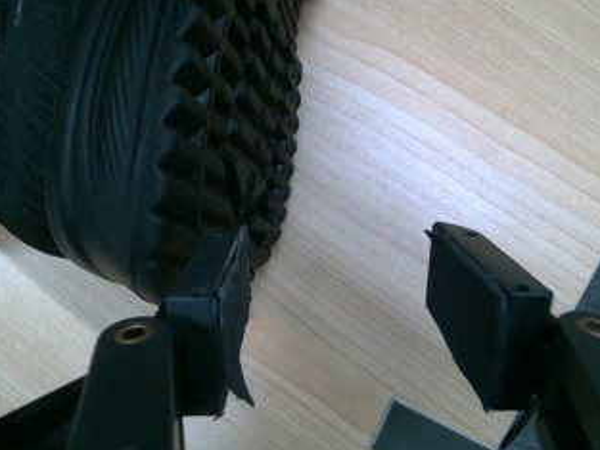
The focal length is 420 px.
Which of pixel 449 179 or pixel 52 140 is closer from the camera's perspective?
pixel 52 140

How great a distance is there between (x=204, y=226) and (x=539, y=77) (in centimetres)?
17.3

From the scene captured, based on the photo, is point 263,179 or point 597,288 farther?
point 597,288

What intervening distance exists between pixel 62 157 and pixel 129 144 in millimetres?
21

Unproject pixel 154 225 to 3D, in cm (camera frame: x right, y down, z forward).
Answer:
(-3.1, 0.0, 8.9)

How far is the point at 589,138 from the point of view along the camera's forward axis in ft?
0.59

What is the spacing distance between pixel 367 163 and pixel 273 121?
0.171 feet

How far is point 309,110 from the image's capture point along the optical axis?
0.591 ft

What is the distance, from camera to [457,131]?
0.18m

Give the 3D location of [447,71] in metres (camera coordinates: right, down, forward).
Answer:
(0.066, -0.068, 0.185)

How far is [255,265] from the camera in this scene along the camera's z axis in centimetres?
15.4

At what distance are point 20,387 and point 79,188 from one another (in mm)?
105

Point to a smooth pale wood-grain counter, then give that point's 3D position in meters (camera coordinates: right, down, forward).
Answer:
(438, 112), at (0.060, -0.049, 0.181)

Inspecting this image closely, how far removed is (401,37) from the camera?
0.19 m

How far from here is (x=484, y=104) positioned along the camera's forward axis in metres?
0.18

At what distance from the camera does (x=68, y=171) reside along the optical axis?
0.10m

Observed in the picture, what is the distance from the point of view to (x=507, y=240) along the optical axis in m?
0.17

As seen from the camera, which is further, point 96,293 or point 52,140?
point 96,293
